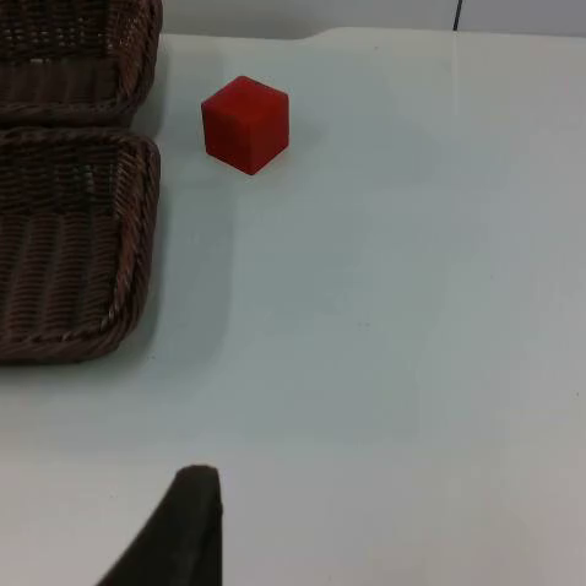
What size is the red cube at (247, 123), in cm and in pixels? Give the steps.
Real span ≈ 7.6 cm
Edge pixels: (204, 102), (287, 143)
Apparent span = sqrt((287 - 204)^2 + (143 - 102)^2) = 93 px
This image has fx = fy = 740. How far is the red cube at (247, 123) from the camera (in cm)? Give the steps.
Depth = focal length * real span / apparent span = 740 * 7.6 / 93 = 60.5 cm
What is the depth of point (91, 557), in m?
0.397
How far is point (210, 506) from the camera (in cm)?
10.0
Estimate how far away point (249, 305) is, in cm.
50.6
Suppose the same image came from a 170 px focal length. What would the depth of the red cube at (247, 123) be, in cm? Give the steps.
Depth = focal length * real span / apparent span = 170 * 7.6 / 93 = 13.9 cm
